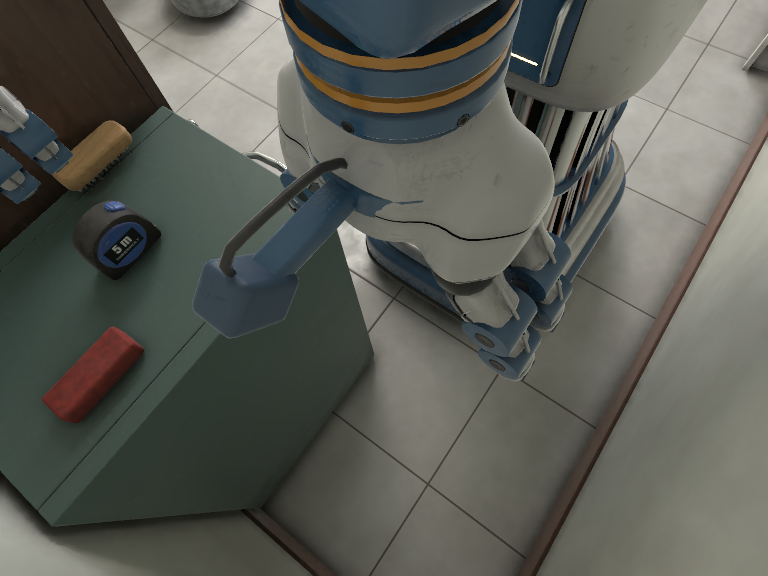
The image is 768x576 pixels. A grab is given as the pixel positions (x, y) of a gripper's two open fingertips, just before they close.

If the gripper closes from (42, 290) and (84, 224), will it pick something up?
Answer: No

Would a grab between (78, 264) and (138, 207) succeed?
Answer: Yes

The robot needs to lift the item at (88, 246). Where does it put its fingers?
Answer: [[94, 272], [135, 207]]

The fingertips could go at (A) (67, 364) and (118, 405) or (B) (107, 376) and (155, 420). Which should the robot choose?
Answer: A

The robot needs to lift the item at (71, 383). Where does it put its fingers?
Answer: [[81, 350], [127, 394]]

